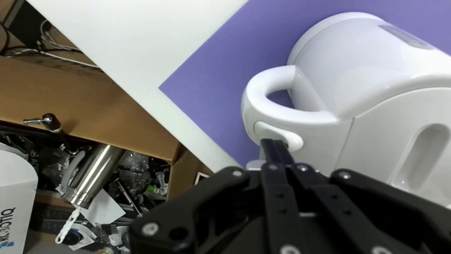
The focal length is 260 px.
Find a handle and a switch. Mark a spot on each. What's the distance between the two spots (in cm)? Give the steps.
Handle: pixel (254, 94), depth ≈ 21.3 cm
Switch: pixel (281, 134), depth ≈ 17.8 cm
Gap across the image ≈ 3.6 cm
Depth gap = 21.3 − 17.8 = 3.5 cm
Total distance = √(gap across the image² + depth gap²) = √(3.6² + 3.5²) = 5.0 cm
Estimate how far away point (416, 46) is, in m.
0.177
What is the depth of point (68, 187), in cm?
71.6
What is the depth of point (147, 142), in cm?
75.2
